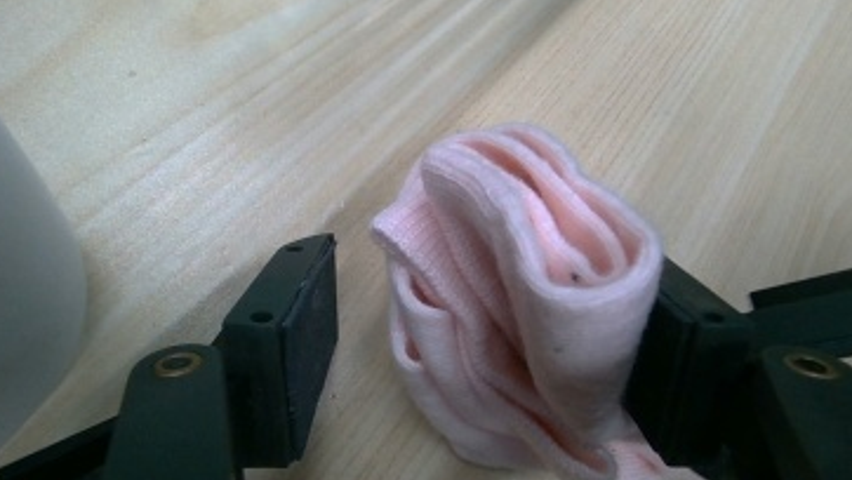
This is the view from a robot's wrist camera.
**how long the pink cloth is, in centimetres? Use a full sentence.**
End to end, the pink cloth spans about 6.9 centimeters.

